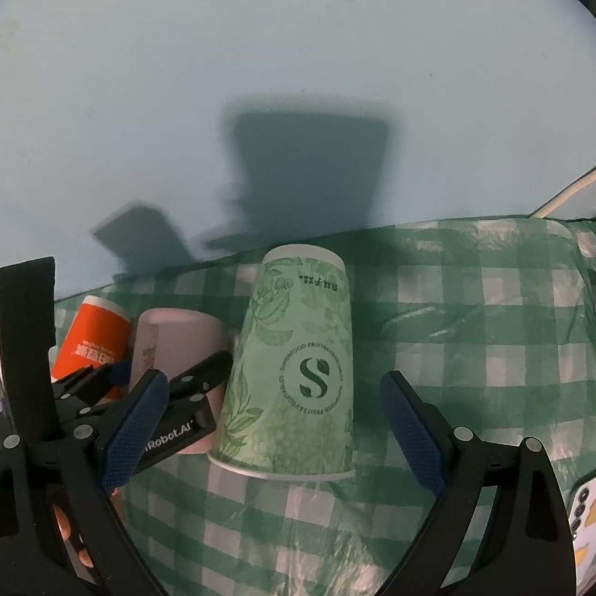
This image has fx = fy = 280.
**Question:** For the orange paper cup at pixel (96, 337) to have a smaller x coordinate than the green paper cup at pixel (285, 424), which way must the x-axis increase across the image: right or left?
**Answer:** right

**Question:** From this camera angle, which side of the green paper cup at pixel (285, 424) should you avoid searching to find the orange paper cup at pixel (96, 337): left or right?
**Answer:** right

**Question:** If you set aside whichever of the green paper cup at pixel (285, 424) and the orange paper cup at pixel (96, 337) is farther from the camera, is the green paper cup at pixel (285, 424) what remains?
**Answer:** yes

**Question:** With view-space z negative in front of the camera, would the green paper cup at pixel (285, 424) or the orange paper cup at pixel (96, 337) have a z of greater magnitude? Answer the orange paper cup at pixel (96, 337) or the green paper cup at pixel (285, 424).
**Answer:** the orange paper cup

